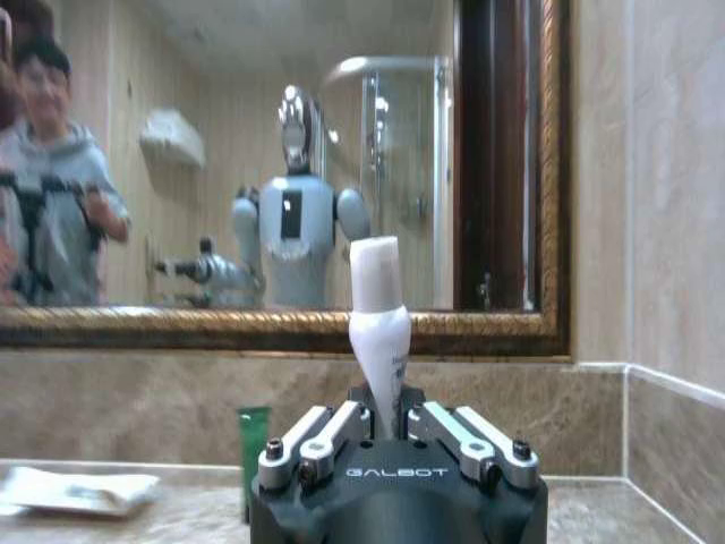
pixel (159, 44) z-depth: 2.39 m
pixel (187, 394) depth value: 0.55 m
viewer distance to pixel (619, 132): 0.55 m
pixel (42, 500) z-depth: 0.42 m
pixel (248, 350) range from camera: 0.55 m
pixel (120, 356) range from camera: 0.56 m
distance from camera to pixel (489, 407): 0.53 m
